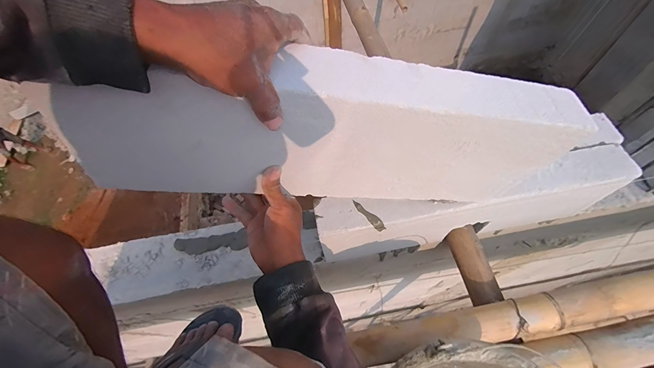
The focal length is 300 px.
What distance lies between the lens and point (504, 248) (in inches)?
34.98

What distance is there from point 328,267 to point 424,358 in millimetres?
393

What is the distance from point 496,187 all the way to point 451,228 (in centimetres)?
16.8

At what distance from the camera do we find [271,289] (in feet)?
1.124

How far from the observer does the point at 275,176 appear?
0.368 m

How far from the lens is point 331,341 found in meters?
0.307

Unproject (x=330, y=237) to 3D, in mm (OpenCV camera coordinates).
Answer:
(6, 96, 540)

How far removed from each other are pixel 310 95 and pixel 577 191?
0.562 m

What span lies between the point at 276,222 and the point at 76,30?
24.6 cm

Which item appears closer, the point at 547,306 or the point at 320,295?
the point at 320,295

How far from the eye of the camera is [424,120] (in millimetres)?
321

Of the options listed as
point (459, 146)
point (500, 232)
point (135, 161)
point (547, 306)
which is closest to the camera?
point (135, 161)

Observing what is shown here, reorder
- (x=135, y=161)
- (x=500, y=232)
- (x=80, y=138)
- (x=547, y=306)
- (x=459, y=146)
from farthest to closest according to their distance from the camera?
1. (x=500, y=232)
2. (x=547, y=306)
3. (x=459, y=146)
4. (x=135, y=161)
5. (x=80, y=138)

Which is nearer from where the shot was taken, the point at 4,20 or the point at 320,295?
the point at 4,20

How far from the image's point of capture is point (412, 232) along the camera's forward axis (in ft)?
1.968

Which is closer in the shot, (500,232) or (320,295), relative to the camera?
(320,295)

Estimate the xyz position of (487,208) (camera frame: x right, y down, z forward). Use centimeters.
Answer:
(30.1, 4.6, 56.0)

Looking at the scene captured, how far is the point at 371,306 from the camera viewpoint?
144.8cm

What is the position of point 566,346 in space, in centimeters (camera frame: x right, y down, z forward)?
(39.8, 27.1, 49.8)

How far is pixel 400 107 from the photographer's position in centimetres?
30.0

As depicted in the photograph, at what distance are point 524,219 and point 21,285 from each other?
2.606 feet

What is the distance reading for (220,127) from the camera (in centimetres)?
30.2

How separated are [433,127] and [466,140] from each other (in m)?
0.059
